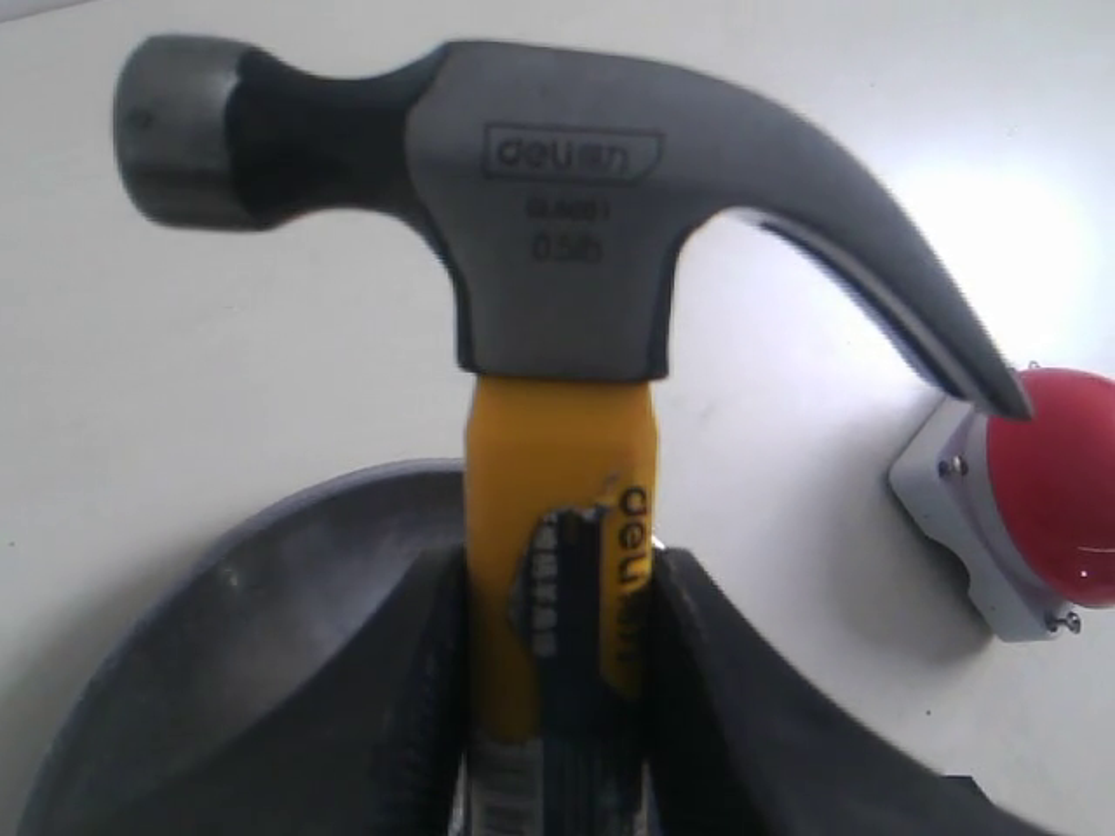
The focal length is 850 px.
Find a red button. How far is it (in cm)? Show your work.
Location: (1051, 465)
Edges: (1051, 370), (1051, 586)
Size in the image = 586 - 370 = 216 px
True size: about 7.9 cm
Depth = focal length * true size / size in the image = 850 * 7.9 / 216 = 31.1 cm
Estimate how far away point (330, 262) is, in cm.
25.9
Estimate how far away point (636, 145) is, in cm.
8.7
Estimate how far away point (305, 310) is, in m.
0.252
